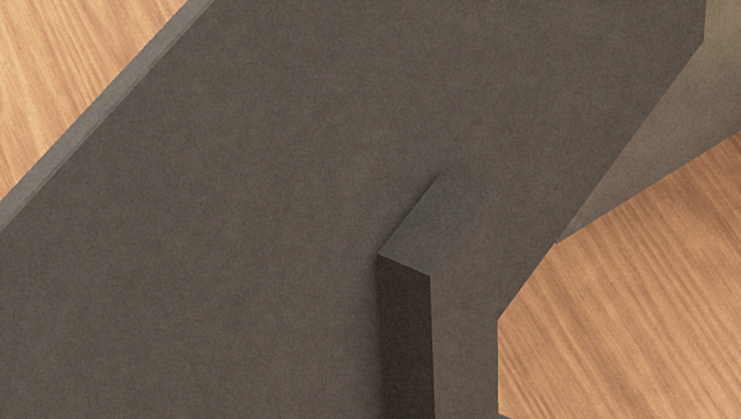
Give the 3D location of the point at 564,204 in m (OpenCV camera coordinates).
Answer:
(0.094, -0.002, 1.268)

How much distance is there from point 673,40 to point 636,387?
0.188 meters

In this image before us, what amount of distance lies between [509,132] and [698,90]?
1.022ft

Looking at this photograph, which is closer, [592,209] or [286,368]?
[286,368]

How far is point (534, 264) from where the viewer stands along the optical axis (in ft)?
4.138

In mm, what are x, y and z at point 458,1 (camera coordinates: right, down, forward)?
(35, -84, 1058)

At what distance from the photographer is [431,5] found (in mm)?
1036

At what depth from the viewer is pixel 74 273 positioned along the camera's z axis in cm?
85.9

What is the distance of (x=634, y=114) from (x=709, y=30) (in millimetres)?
131

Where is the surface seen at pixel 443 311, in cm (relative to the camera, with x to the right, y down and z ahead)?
(3.0, 4.2, 109.7)

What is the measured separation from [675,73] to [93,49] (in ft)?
1.290

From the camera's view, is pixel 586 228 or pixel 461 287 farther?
pixel 586 228

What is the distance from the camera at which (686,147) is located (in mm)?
1478

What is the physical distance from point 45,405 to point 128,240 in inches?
2.43

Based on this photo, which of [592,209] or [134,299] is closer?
[134,299]

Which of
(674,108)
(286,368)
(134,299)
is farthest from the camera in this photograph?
(674,108)

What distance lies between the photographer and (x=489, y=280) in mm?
1133

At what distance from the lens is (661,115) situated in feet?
4.730

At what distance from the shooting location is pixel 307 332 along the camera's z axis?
1.047 metres

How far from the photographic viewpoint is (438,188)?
1101 millimetres

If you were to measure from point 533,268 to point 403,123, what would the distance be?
0.226 m

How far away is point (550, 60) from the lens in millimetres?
1176

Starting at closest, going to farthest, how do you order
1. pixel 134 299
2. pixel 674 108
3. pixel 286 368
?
pixel 134 299
pixel 286 368
pixel 674 108
